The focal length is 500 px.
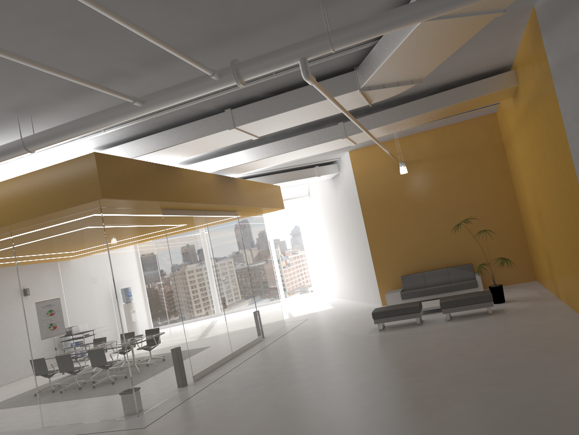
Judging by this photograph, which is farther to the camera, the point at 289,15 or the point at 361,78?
the point at 361,78

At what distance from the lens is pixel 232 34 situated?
564cm

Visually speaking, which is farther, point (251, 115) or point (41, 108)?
point (251, 115)

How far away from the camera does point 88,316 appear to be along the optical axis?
7.95m

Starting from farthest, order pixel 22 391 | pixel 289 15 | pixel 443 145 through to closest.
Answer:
pixel 443 145 → pixel 22 391 → pixel 289 15

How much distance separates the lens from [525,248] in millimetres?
12976

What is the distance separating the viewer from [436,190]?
1369 centimetres

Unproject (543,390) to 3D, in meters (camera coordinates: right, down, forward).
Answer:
(2.70, 1.84, 5.33)

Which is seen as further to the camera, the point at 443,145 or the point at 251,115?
the point at 443,145

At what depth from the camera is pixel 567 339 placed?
7028 millimetres

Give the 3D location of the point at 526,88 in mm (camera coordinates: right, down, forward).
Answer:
(3957, -2146, 8366)

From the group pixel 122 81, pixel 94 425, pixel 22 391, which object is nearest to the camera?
pixel 122 81

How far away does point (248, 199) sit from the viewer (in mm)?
12349

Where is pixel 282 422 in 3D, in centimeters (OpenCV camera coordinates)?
(-8, 246, 602)

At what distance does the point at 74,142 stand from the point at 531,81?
7.39m

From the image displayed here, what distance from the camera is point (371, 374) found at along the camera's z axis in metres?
7.33

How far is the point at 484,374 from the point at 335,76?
4.59 m

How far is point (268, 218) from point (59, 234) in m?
14.2

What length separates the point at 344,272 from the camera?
56.0ft

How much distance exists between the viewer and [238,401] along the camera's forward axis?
7345 mm

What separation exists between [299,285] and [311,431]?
1642 cm

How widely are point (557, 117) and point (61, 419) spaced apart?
873cm

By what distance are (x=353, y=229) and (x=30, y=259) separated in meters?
9.42
